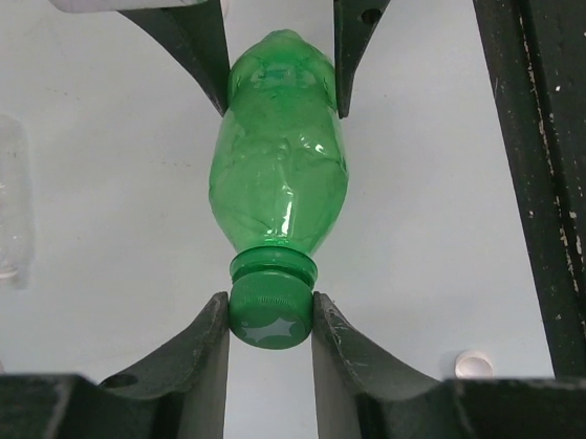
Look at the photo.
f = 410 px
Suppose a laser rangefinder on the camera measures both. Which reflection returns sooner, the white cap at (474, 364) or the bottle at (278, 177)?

the bottle

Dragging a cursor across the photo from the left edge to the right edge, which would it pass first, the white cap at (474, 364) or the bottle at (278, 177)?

the bottle

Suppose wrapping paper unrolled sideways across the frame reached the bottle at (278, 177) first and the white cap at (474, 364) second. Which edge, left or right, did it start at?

left

